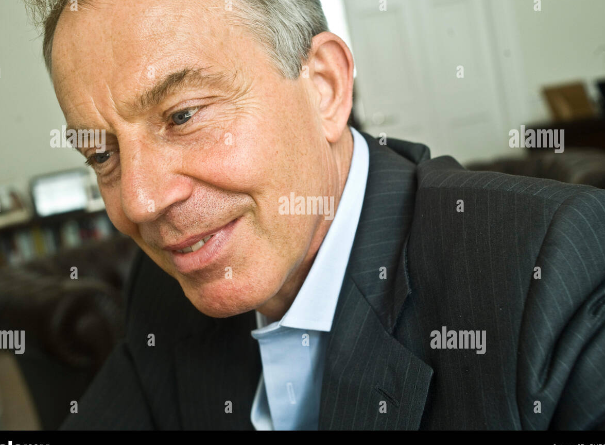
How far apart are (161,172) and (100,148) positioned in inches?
4.7

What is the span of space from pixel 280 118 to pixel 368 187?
8.4 inches

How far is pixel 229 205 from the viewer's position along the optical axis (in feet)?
2.59

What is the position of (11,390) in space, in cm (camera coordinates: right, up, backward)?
(-149, -86, -303)

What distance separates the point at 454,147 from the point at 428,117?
13.7 inches

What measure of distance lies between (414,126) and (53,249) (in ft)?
9.91

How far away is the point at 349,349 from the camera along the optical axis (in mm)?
847

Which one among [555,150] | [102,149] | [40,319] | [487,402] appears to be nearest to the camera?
[487,402]

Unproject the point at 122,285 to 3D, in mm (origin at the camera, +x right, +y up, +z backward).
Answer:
(-951, -332, -3125)

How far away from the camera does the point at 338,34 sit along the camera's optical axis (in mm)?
933

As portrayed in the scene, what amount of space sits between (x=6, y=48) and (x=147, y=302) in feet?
1.90

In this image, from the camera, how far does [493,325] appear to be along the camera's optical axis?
680mm

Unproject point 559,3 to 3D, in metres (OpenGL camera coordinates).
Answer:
(1.98, 1.68, -4.55)

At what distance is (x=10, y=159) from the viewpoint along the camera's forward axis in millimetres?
3882

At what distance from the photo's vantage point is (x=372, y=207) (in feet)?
3.03

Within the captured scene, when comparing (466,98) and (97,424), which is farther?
(466,98)

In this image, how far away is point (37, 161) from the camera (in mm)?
4030

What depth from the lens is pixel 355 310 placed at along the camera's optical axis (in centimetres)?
86

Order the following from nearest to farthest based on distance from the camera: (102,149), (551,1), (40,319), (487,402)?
(487,402), (102,149), (40,319), (551,1)

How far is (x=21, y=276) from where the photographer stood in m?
2.58

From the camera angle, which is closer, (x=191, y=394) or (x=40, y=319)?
(x=191, y=394)

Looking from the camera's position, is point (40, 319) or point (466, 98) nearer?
point (40, 319)

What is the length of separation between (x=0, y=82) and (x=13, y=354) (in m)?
1.27
